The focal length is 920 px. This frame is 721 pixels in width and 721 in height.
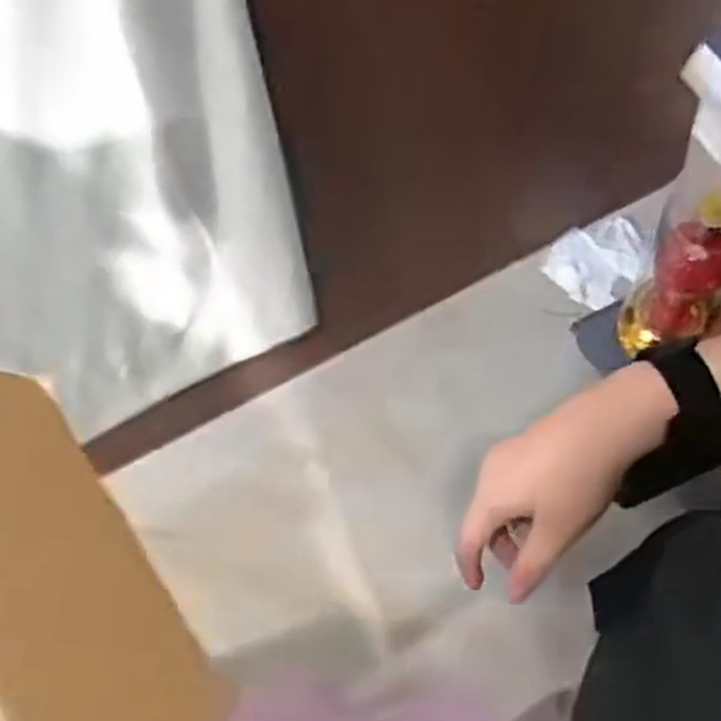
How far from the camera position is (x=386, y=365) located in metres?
1.56

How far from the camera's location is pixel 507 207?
165.0 cm

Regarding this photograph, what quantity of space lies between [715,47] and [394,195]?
724mm

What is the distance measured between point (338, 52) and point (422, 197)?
0.28 metres

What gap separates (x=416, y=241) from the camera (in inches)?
63.54

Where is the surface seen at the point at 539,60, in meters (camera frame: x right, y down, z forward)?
(0.312, -0.516, 1.647)

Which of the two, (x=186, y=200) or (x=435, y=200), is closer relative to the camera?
(x=186, y=200)

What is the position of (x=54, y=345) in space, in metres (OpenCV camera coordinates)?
(-0.394, -0.017, 1.214)

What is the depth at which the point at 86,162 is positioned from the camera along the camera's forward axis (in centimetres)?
106.2

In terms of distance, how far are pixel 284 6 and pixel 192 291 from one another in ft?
1.40

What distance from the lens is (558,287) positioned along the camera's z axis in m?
1.58

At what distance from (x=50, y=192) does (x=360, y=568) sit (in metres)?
0.74

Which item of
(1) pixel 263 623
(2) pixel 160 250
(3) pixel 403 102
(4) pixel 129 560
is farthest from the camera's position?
(3) pixel 403 102

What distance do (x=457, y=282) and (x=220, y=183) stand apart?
0.57m

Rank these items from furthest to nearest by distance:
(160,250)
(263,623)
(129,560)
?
1. (263,623)
2. (160,250)
3. (129,560)

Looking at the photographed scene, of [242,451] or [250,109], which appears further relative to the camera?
[242,451]

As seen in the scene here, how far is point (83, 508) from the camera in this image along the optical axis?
54.6 cm

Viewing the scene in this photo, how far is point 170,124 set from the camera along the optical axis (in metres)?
1.07

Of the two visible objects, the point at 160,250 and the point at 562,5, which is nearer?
the point at 160,250

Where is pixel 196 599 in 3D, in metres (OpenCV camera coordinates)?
(-0.243, 0.355, 1.344)

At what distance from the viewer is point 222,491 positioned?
142.8cm

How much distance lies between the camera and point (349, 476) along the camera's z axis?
150.8 cm

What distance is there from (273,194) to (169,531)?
521mm
